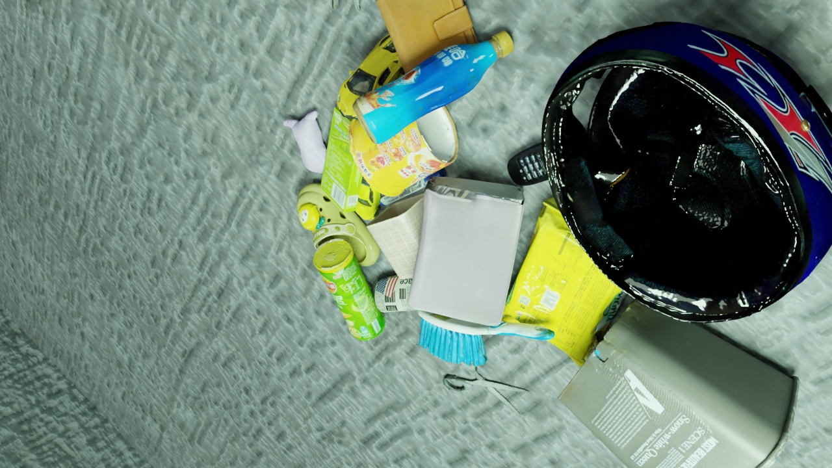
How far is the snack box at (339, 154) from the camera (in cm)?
99.0
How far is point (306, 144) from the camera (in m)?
1.019
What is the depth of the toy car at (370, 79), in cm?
83.4
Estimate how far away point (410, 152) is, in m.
0.809
